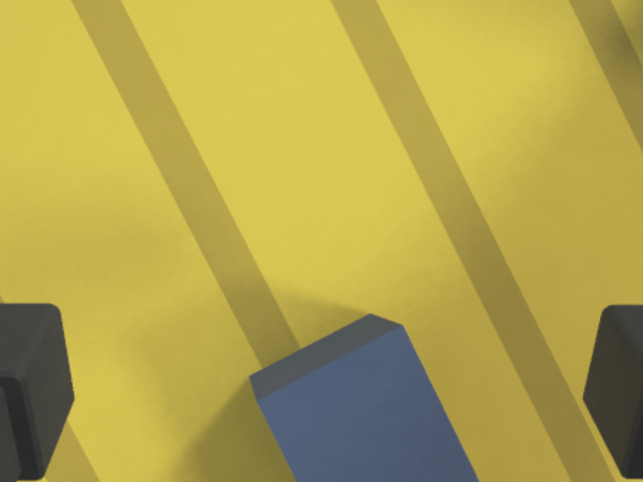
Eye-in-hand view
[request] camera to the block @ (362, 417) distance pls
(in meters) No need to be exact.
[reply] Approx. 0.13 m
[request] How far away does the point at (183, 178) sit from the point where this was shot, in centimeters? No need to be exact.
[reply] Approx. 16 cm
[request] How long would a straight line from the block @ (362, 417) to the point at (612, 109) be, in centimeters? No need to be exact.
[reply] Approx. 9 cm
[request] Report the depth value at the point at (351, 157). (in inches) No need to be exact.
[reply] Approx. 6 in
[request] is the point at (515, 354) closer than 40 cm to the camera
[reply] Yep
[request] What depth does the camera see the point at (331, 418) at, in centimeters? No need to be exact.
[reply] Approx. 13 cm
